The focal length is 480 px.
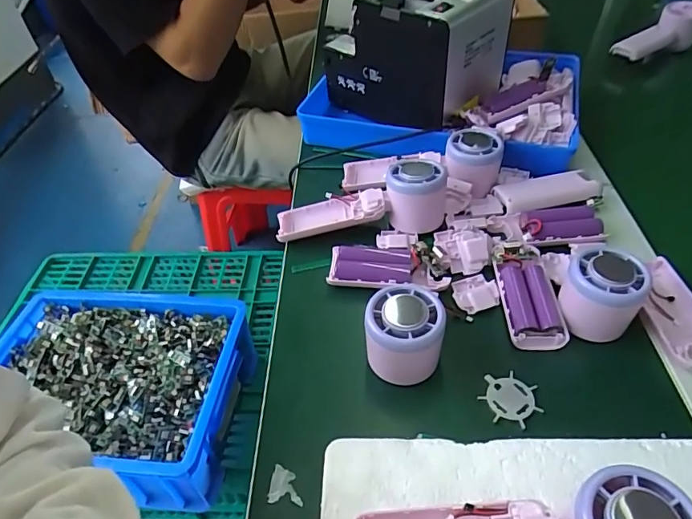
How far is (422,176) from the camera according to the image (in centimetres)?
43.1

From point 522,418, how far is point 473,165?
0.795 ft

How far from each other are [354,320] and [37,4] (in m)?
2.596

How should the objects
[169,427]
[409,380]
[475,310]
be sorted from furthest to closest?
[169,427] > [475,310] > [409,380]

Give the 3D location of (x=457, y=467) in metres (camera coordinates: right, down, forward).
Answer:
(0.070, 0.130, 0.296)

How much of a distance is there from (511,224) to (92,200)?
1.780 meters

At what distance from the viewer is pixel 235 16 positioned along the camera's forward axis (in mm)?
762

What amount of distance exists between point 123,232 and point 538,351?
1.630 m

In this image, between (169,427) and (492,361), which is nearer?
(492,361)

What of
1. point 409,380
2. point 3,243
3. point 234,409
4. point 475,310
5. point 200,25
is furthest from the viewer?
point 3,243

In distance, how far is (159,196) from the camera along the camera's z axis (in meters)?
1.590

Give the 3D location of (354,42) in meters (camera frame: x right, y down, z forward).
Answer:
(0.011, -0.253, 0.561)

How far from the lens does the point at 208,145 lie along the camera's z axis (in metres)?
0.848

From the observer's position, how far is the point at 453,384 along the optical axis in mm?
352

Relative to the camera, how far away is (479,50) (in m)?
0.505

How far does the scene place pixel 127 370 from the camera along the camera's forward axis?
2.114 feet

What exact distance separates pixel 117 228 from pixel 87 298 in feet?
3.545

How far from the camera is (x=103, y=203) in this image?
70.69 inches

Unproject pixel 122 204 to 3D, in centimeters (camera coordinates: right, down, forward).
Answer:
(-80.7, -19.6, 174.3)

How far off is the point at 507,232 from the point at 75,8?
26.65 inches

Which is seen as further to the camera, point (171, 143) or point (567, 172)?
point (171, 143)

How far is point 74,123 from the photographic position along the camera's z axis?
2.025 m

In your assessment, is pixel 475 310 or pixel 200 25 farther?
pixel 200 25
